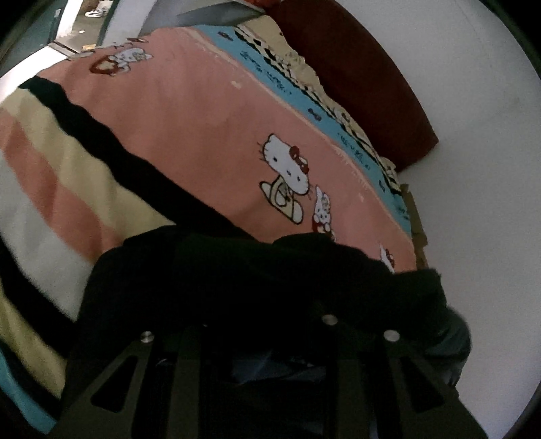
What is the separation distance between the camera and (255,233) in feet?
0.926

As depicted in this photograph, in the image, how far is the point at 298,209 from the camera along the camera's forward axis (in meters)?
0.385

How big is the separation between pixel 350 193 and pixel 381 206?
0.357 metres

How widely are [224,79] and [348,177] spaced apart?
0.502 meters

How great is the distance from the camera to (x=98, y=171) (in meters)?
0.150

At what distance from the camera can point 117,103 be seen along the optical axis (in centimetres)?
18.7

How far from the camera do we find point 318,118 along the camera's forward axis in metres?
0.749

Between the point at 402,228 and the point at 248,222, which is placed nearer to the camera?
the point at 248,222

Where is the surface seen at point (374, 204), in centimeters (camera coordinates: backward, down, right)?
(-78.1, -9.9, 44.7)

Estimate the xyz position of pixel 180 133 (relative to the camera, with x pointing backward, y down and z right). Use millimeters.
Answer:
(-249, -131, -119)

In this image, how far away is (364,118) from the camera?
1.120 meters

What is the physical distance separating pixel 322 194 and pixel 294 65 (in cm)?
87.2

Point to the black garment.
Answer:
(236,270)

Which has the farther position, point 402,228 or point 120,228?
point 402,228

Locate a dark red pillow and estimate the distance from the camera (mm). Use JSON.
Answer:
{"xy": [355, 78], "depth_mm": 938}

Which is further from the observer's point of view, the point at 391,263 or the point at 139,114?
the point at 391,263

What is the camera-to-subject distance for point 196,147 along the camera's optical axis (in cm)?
26.1

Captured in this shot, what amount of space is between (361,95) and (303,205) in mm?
1121

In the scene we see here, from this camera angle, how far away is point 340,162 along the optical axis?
2.209ft
